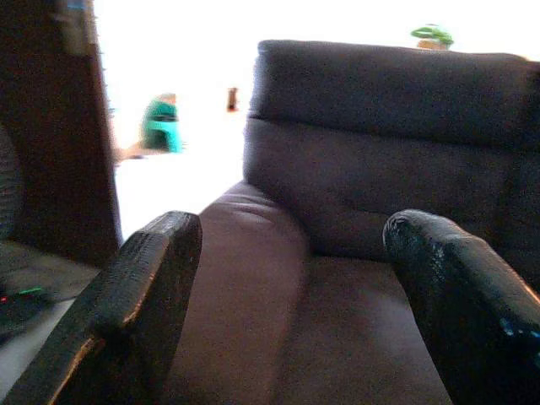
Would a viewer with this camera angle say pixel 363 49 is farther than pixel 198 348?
Yes

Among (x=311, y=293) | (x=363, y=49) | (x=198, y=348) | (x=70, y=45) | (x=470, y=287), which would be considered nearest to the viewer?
(x=470, y=287)

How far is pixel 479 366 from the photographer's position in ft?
0.20

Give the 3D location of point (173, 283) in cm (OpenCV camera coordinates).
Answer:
(-2.1, 1.8, 7.4)

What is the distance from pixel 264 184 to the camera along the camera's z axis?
0.86 meters

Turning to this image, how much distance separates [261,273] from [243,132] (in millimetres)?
458

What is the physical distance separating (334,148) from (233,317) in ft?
1.65

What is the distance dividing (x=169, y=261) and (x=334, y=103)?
2.661 feet

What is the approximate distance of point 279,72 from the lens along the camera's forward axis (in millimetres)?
840

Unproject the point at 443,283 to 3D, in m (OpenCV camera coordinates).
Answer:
(0.036, 0.018, 0.071)

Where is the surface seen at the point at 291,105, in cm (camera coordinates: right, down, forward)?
(4.8, -23.0, 84.9)

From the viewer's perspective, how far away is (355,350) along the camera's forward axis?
1.859 feet

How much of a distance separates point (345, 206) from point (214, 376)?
526 mm

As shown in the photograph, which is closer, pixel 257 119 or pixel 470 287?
pixel 470 287

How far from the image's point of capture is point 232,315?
0.48 m

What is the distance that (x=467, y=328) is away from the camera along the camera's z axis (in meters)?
0.06

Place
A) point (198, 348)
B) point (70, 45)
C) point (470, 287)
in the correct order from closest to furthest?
point (470, 287) < point (198, 348) < point (70, 45)

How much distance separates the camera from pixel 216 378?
1.340 feet

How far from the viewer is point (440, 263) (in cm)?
7.3

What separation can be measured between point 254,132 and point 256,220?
0.868ft

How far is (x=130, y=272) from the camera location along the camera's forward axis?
64 mm

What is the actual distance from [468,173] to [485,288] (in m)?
0.88

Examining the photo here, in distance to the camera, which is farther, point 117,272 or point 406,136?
point 406,136
